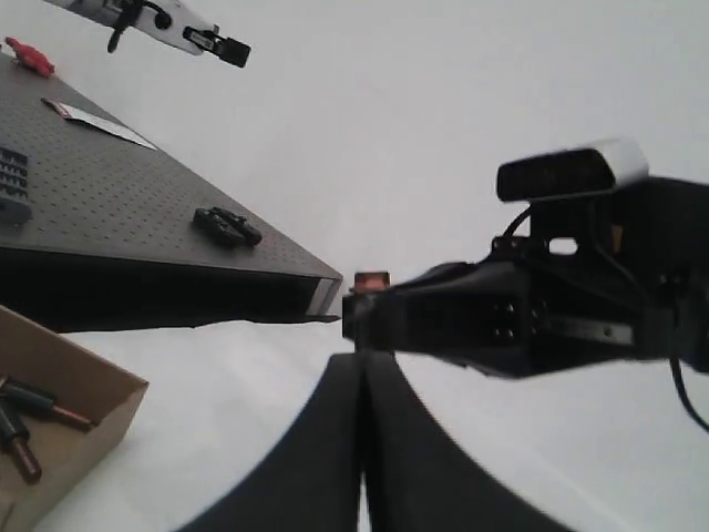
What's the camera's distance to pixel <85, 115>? The camera is separated from pixel <85, 115> by 46.6in.
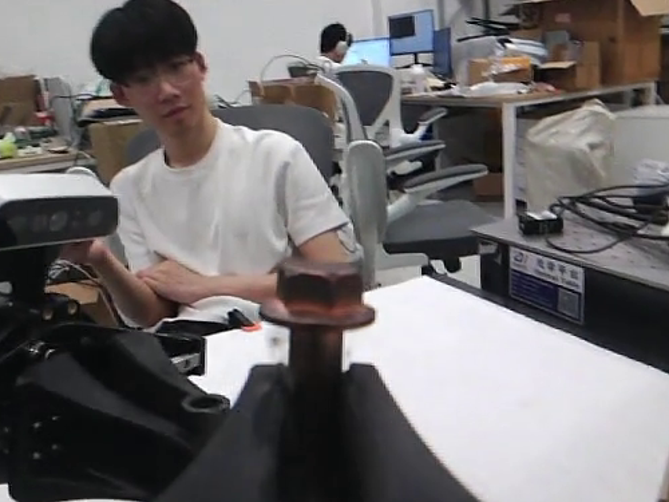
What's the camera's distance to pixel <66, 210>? The camera is separated from pixel <66, 210> by 9.7in.
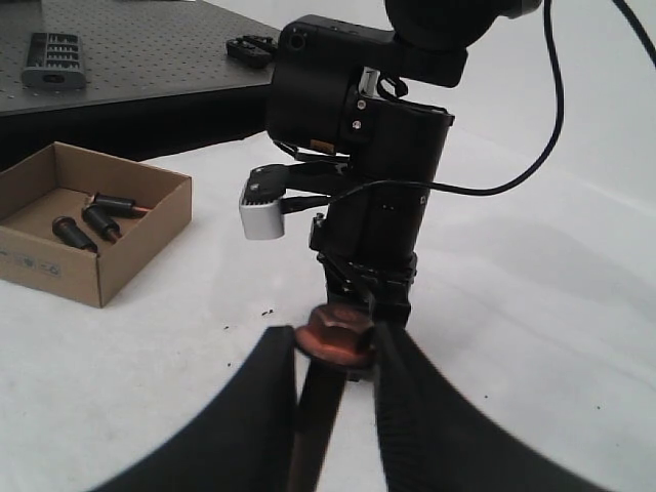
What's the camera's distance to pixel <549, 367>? The camera is separated from pixel <549, 367> by 16.4in.
